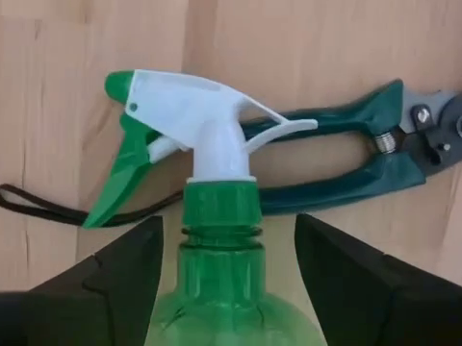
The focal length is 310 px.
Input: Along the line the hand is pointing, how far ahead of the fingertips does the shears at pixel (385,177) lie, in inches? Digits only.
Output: 1.4
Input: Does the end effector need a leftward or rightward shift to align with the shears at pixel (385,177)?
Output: right
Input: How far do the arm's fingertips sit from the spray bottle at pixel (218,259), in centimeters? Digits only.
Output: 1.2
